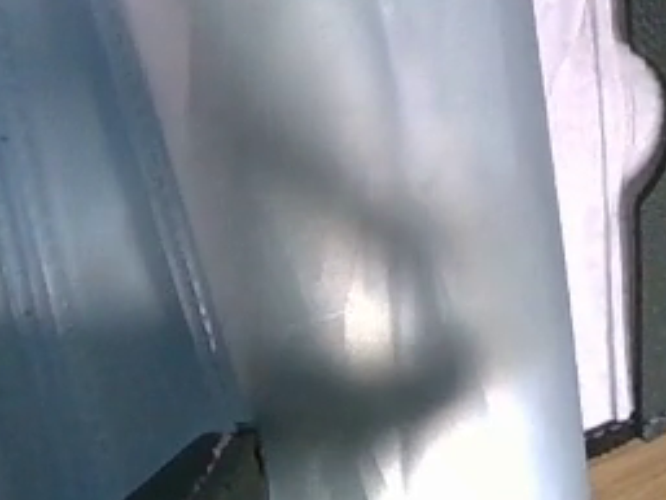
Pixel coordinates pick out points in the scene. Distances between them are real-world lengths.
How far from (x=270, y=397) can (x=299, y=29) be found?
0.035 meters

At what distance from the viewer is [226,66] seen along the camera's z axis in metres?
0.088

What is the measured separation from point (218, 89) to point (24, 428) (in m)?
0.036

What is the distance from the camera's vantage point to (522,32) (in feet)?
0.351

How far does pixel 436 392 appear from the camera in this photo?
108 mm

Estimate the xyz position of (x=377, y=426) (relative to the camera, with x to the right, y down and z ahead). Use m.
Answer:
(0.005, 0.018, 0.106)

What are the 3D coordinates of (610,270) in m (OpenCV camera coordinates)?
(0.039, 0.003, 0.140)

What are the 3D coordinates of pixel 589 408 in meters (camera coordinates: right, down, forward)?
(0.037, 0.023, 0.148)

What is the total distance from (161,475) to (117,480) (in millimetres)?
15

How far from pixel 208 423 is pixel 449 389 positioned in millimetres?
25

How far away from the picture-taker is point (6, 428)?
0.098 meters

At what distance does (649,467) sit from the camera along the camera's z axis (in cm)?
17.6

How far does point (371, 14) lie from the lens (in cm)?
9.2

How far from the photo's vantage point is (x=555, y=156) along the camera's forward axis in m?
0.128

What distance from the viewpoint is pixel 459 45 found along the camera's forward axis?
0.099 m

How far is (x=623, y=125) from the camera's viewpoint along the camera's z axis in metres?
0.132
